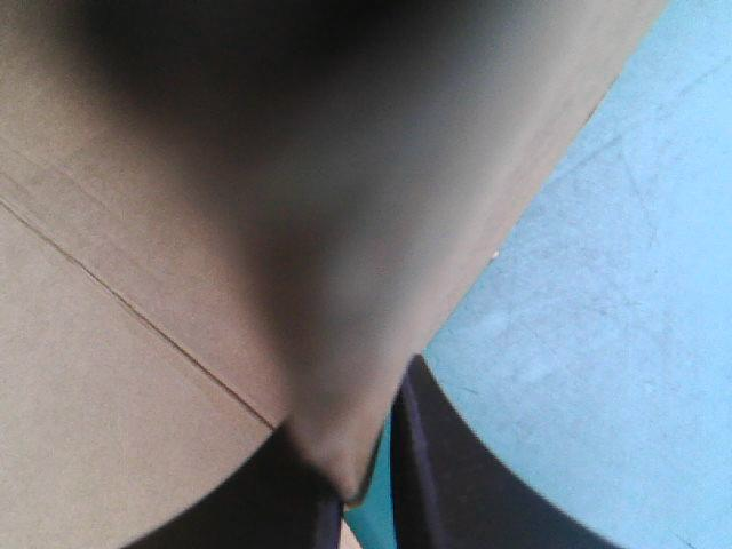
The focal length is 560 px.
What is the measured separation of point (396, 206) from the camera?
0.214m

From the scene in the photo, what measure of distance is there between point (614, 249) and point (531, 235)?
29 mm

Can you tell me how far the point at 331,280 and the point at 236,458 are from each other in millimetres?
69

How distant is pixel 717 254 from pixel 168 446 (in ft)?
0.659

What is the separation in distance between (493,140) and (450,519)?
0.173 meters

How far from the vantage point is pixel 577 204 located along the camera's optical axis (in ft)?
0.671

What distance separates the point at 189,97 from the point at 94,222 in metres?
0.061

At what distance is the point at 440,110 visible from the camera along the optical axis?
0.221m

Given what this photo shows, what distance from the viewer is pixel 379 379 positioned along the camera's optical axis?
0.193 metres

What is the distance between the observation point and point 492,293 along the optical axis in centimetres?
20.0

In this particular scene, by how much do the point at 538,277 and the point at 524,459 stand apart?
61mm

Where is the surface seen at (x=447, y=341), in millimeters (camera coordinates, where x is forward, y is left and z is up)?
(197, -29, -33)

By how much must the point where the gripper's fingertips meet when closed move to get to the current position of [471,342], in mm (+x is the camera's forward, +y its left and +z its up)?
(74, -36, -1)

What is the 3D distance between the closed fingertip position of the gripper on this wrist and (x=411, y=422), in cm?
3.3

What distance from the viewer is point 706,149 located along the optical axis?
0.675 feet

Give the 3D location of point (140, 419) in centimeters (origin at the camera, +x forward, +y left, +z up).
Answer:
(20.0, 7.9, -6.0)

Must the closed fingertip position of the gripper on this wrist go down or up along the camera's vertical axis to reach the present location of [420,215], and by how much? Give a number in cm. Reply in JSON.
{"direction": "up", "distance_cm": 4.4}

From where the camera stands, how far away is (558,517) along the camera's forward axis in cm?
6.6

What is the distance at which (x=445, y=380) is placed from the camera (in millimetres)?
194

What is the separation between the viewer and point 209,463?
194 millimetres

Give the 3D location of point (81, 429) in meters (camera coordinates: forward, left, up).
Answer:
(0.200, 0.099, -0.064)

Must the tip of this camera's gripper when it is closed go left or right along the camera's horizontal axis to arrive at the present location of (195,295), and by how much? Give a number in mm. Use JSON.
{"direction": "left", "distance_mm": 65}

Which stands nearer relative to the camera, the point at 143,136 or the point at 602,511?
the point at 602,511
